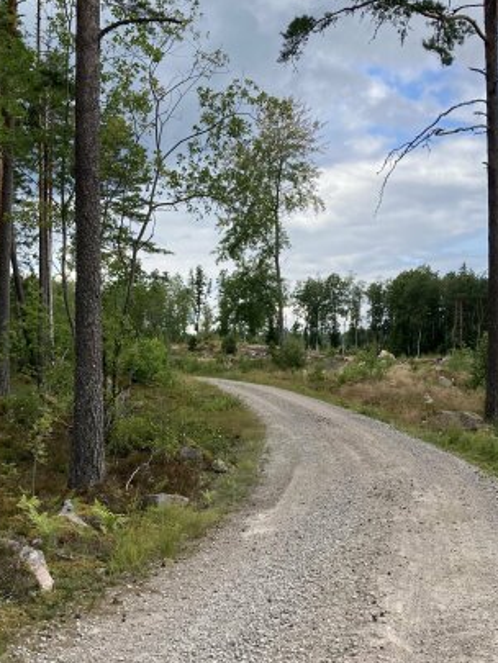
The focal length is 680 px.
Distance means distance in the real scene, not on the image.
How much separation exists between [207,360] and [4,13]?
3151cm

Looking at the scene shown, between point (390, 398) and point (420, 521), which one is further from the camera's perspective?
point (390, 398)

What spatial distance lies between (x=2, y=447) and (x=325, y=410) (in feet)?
35.2

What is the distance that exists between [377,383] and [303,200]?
583 inches

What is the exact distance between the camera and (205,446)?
14.7 m

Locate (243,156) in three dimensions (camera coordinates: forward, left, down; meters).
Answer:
(14.37, 0.12, -3.54)

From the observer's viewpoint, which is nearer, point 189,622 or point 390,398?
point 189,622

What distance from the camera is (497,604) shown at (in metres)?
6.23

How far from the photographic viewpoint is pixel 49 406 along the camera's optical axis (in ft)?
46.3

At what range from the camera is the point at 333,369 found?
3481 cm

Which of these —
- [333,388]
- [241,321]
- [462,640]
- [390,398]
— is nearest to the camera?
[462,640]

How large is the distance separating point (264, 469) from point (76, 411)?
4.27m

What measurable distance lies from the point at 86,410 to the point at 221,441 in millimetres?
5521

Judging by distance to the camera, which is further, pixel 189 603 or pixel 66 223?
pixel 66 223

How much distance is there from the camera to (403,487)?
10938mm

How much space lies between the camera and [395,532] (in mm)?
8528

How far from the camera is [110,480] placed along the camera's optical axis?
1083 cm

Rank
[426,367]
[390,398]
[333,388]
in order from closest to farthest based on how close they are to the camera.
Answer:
1. [390,398]
2. [333,388]
3. [426,367]

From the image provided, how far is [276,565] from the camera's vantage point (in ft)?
24.9

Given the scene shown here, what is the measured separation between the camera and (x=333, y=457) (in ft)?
44.9

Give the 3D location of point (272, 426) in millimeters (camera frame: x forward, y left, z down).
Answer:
(18025, -640, 2584)

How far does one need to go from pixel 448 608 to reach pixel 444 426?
11.3 meters

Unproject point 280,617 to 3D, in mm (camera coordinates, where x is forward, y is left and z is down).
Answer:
(6001, -296, 2654)
